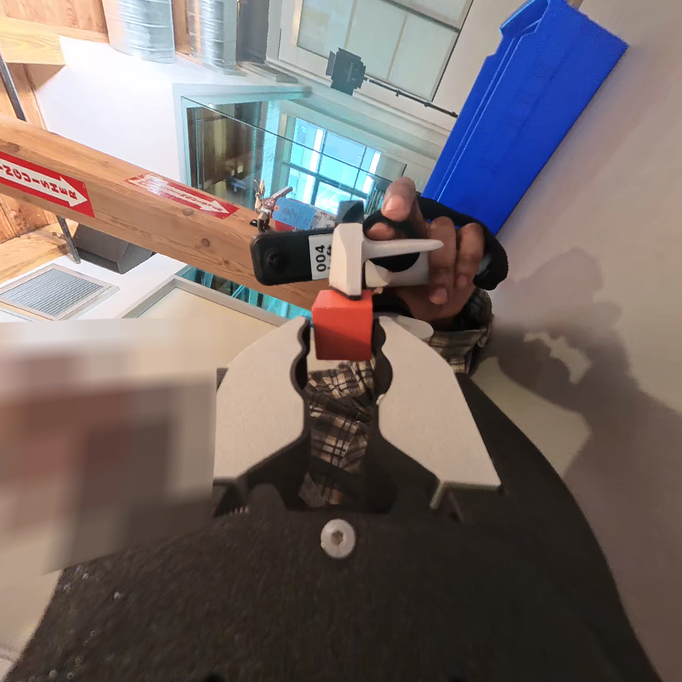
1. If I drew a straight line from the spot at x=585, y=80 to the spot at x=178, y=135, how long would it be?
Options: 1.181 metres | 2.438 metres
2.438 metres
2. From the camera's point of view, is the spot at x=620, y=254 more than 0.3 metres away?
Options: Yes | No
No
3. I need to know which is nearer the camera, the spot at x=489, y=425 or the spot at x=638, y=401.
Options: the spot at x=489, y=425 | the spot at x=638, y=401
the spot at x=489, y=425
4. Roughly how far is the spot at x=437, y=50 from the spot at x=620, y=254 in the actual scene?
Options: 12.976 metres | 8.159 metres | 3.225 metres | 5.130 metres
5.130 metres
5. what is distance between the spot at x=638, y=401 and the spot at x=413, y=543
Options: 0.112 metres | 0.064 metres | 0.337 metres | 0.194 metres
0.194 metres
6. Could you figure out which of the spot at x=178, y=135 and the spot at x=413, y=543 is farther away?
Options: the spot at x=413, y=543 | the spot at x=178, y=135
the spot at x=178, y=135
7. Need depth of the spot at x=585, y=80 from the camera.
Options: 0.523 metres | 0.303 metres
0.303 metres
